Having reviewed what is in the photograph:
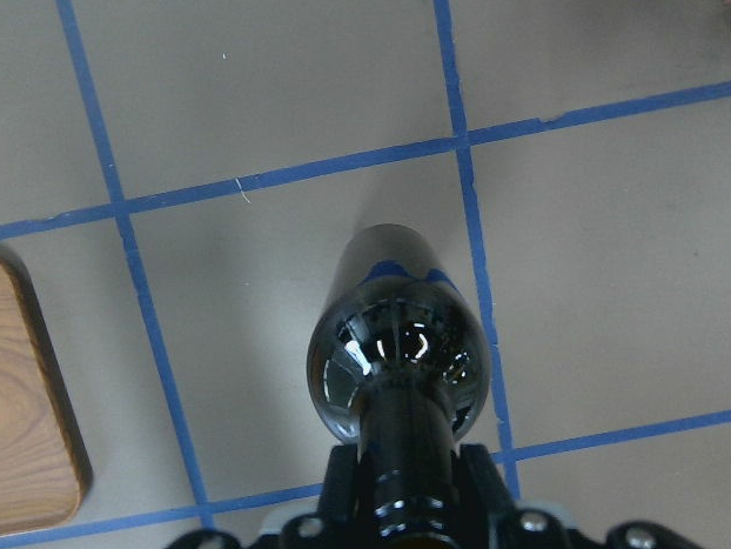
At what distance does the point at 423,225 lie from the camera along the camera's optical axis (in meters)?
0.381

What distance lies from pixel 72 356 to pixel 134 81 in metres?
0.204

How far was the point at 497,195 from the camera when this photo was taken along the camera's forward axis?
377 mm

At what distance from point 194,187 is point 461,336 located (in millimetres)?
253

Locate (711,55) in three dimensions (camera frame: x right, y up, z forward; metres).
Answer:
(0.231, 0.146, 0.357)

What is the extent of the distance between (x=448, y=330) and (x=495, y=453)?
263mm

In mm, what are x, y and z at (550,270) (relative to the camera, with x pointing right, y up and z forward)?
(132, 3, 387)

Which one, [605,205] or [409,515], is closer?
[409,515]

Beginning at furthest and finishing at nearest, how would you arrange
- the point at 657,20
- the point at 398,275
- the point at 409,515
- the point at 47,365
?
the point at 47,365
the point at 657,20
the point at 398,275
the point at 409,515

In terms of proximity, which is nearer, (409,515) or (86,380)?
(409,515)

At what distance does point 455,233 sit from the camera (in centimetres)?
38.2

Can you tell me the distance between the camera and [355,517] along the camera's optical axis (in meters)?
0.116

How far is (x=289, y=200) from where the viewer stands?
37.9 cm

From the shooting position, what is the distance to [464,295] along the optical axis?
0.392 meters

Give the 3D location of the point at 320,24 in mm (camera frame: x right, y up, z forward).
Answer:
(-30, 164, 355)

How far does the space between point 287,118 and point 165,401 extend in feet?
0.747

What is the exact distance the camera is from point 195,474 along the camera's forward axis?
16.63 inches

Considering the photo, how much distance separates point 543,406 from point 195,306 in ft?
0.882

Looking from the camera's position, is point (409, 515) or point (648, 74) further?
point (648, 74)

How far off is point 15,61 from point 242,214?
17.9 cm

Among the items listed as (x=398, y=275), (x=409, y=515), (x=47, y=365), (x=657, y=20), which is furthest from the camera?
(x=47, y=365)

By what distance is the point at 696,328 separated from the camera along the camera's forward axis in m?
0.395

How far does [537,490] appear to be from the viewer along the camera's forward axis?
0.423 m
